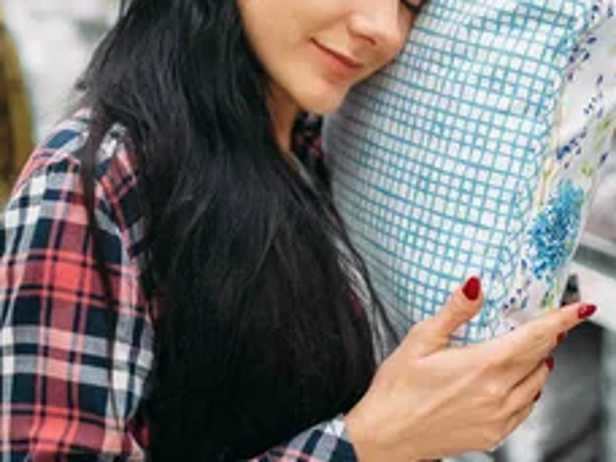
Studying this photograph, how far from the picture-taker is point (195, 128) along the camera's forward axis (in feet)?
3.54

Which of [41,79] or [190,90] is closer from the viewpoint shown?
[190,90]

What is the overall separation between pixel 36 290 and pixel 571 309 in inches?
15.4

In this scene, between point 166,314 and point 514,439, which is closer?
point 166,314

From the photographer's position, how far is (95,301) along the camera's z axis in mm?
1011

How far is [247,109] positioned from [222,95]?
26 mm

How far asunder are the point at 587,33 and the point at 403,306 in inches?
10.3

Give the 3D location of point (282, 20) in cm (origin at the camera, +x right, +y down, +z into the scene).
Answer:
(-2, -16, 106)

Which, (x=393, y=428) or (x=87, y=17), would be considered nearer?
(x=393, y=428)

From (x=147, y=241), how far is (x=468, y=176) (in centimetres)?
25

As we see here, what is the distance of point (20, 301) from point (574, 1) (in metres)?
0.46

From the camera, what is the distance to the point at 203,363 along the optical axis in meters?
1.08

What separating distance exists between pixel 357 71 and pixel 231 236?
0.54 feet

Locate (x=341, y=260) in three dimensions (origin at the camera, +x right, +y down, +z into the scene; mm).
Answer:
(28, 24, 1156)

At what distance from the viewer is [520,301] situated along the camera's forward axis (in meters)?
1.06

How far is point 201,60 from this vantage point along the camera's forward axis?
1.09m

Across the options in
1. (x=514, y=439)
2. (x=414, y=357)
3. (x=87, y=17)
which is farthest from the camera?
(x=87, y=17)

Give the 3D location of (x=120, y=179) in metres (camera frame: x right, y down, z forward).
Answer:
(-0.14, -0.04, 1.04)

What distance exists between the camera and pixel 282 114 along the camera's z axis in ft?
3.91

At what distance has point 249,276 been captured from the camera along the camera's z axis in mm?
1064

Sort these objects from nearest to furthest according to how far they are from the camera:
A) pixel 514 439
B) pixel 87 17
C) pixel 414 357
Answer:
pixel 414 357, pixel 514 439, pixel 87 17

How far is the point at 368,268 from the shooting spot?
3.87ft

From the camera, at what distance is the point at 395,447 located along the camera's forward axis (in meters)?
1.02
